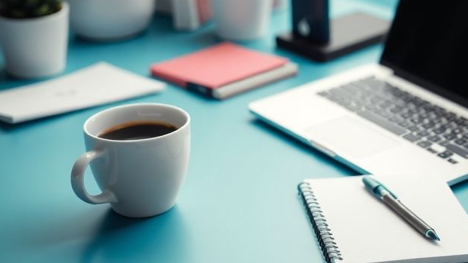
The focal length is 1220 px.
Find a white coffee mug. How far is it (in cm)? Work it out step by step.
Location: (134, 160)
Edges: (83, 200), (189, 119)
Apparent span = sqrt((189 - 83)^2 + (200 - 119)^2) = 133 px
Physical span ≈ 12.1 cm
Depth = focal length * physical span / apparent span = 1220 * 12.1 / 133 = 111.0 cm
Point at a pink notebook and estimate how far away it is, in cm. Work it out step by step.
Location: (216, 67)
Edges: (152, 73), (285, 59)
Apparent span = sqrt((285 - 152)^2 + (73 - 59)^2) = 134 px
Physical span ≈ 15.5 cm
Depth = focal length * physical span / apparent span = 1220 * 15.5 / 134 = 141.1 cm
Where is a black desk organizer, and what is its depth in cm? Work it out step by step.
Location: (339, 37)
Edges: (278, 46), (389, 25)
Apparent span = sqrt((389 - 278)^2 + (46 - 25)^2) = 113 px
Physical span ≈ 13.9 cm
Depth = focal length * physical span / apparent span = 1220 * 13.9 / 113 = 150.1 cm
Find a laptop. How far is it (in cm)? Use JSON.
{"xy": [459, 56], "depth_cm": 131.1}
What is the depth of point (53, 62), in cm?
139.9
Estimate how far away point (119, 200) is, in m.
1.110
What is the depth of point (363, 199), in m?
1.131
